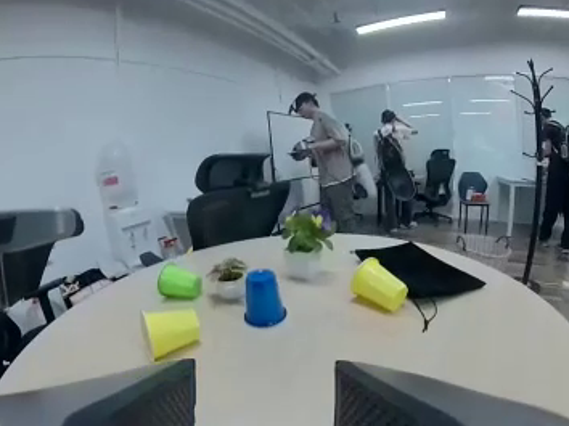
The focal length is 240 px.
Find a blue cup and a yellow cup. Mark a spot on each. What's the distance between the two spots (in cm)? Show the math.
Blue cup: pixel (264, 311), depth ~ 37.3 cm
Yellow cup: pixel (375, 285), depth ~ 37.3 cm
Offset in the image plane ~ 18.4 cm
Depth offset = 37.3 - 37.3 = 0.0 cm
Straight-line distance = sqrt(offset in the image plane**2 + depth offset**2) = sqrt(18.4**2 + 0.0**2) = 18.4 cm
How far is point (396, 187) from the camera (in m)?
2.902
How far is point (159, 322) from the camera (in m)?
0.310
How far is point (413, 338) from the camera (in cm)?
30.0
